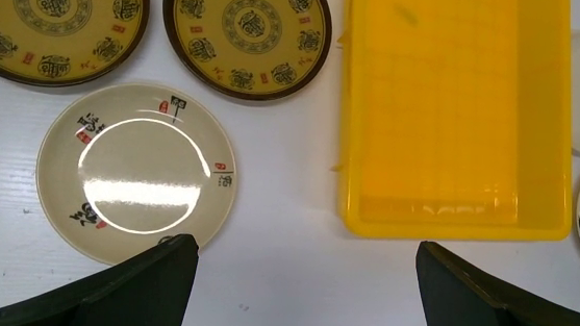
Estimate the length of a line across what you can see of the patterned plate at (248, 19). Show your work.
Actual span: about 14.8 cm
Edge pixels: (166, 23), (330, 23)
Apparent span = 330 - 166 = 164 px
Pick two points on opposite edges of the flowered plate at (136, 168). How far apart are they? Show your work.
Actual span: about 15.2 cm
Edge pixels: (39, 189), (231, 152)
Apparent span = sqrt((231 - 39)^2 + (189 - 152)^2) = 196 px
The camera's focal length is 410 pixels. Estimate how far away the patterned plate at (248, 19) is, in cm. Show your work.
Depth = focal length * actual span / apparent span = 410 * 14.8 / 164 = 37.0 cm
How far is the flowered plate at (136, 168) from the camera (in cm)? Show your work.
Depth = focal length * actual span / apparent span = 410 * 15.2 / 196 = 31.8 cm
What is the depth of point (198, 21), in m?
0.363
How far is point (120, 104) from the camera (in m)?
0.341
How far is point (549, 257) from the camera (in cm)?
47.5
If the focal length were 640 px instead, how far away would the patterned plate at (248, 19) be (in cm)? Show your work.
Depth = focal length * actual span / apparent span = 640 * 14.8 / 164 = 57.8 cm
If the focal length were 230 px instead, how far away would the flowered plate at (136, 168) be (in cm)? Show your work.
Depth = focal length * actual span / apparent span = 230 * 15.2 / 196 = 17.8 cm
